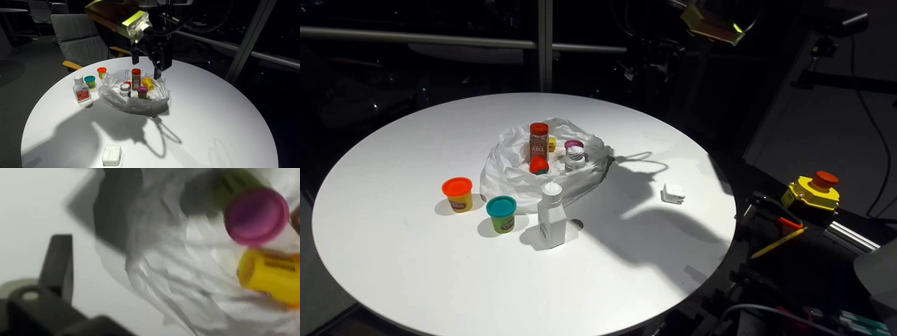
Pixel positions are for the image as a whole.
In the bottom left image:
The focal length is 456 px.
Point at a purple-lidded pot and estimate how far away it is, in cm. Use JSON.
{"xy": [256, 215], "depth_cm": 35.7}
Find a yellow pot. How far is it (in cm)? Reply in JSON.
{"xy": [277, 275], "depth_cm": 40.8}
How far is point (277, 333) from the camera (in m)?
0.42
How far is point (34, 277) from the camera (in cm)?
43.9
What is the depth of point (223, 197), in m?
0.39
